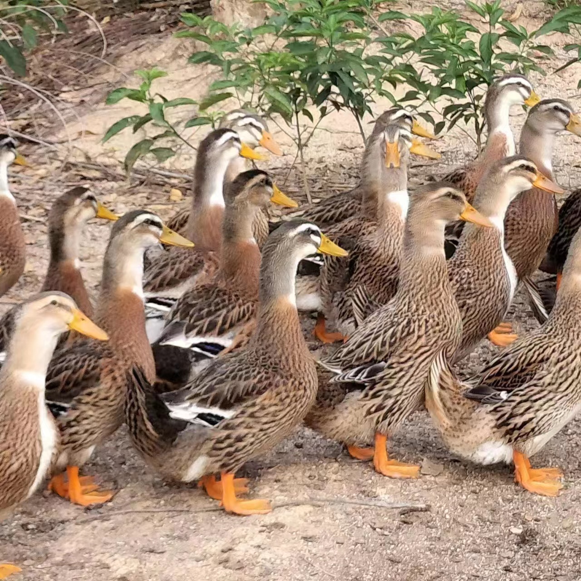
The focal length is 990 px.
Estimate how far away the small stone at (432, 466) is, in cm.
441.8
